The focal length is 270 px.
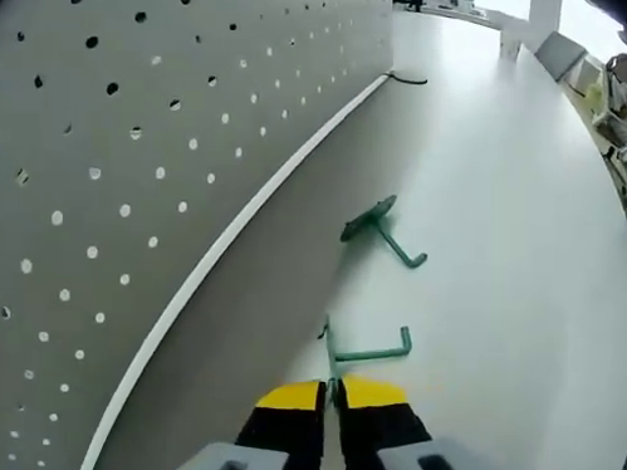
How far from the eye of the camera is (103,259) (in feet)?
0.324

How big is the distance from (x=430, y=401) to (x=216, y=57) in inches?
8.25

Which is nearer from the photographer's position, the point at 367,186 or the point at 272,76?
the point at 272,76

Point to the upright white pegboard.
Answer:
(111, 138)

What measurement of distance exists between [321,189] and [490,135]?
198 millimetres

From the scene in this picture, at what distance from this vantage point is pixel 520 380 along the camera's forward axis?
9.4cm

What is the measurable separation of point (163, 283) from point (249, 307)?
5.5 centimetres

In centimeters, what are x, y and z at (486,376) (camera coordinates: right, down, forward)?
(9.0, 7.2, 10.2)

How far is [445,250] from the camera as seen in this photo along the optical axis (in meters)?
0.151

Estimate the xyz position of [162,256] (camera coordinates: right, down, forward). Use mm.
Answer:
(-86, 11, 134)

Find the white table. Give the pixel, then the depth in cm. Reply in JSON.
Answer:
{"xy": [513, 264], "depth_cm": 13.6}

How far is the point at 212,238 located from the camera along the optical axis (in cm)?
16.8

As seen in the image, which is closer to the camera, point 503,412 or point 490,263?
point 503,412

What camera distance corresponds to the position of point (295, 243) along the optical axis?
0.171m

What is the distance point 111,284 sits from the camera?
0.105 meters

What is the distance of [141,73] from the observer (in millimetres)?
84

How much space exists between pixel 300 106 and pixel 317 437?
0.214m

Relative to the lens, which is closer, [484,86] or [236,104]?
[236,104]

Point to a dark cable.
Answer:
(403,81)

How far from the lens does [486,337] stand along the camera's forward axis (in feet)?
0.375
